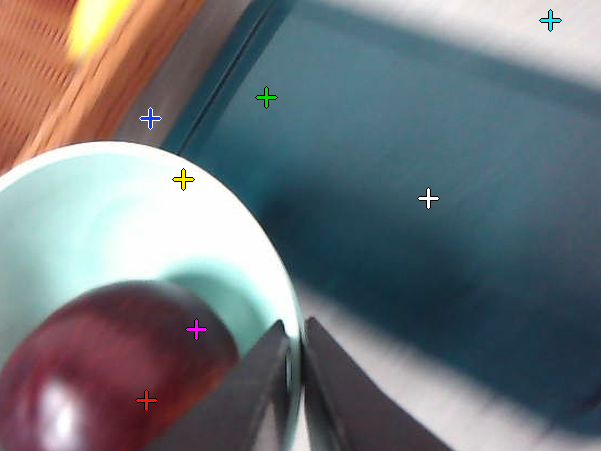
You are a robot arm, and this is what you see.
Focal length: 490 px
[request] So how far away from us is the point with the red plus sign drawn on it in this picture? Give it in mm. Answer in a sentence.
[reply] The distance between the lens and the point with the red plus sign drawn on it is 124 millimeters.
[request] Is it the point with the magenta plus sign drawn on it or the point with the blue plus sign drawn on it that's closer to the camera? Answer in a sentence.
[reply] From the camera's viewpoint, the closer of the point with the magenta plus sign drawn on it and the point with the blue plus sign drawn on it is the point with the magenta plus sign drawn on it.
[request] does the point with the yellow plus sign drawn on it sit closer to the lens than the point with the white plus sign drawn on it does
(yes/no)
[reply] yes
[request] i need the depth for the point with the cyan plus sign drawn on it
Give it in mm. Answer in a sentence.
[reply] In camera coordinates, the point with the cyan plus sign drawn on it has a depth of 269 millimeters.
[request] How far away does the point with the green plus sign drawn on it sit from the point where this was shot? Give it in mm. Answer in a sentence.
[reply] The point with the green plus sign drawn on it appears at a camera distance of 291 millimeters.
